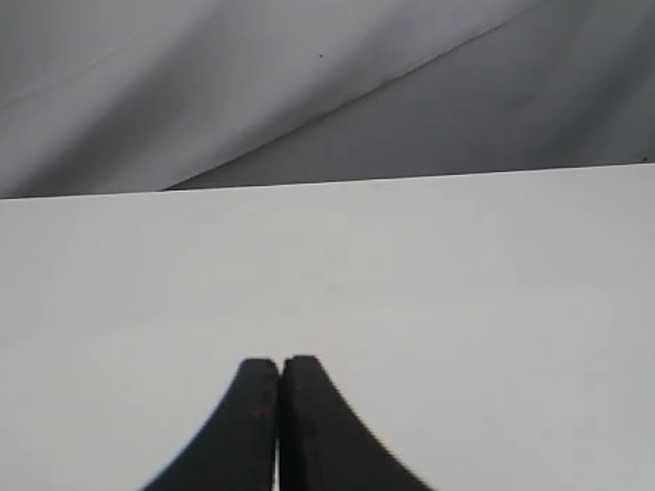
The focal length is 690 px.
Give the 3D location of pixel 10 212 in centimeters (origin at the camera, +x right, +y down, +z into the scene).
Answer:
(-28.2, -3.0, 60.4)

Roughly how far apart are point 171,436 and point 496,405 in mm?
177

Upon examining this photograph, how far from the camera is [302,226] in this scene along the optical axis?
0.575 metres

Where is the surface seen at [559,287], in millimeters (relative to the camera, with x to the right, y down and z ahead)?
(158, 29, 491)

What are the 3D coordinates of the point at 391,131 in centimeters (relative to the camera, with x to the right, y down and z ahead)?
(8.5, -15.1, 93.2)

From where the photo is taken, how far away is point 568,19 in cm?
91.7

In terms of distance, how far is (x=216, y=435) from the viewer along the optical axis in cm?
8.8

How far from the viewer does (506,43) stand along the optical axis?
91.1cm

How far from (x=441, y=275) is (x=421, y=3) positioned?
466 mm

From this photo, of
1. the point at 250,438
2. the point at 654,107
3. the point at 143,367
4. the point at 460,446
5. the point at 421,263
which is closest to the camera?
the point at 250,438

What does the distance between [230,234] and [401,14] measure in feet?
1.399

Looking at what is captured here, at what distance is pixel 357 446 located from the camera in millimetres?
87

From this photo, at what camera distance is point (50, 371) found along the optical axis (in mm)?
415

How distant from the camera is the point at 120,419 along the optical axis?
0.379m

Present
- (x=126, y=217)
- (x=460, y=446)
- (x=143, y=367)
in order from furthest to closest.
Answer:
(x=126, y=217)
(x=143, y=367)
(x=460, y=446)

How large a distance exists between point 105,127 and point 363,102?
1.061 ft

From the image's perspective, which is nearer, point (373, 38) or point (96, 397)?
point (96, 397)

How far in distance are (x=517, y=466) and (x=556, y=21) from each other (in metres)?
0.715

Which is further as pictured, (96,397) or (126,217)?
(126,217)

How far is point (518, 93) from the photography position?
95.4cm

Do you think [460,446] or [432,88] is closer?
[460,446]

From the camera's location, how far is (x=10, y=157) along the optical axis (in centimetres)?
78.7

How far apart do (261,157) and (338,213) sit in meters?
0.328
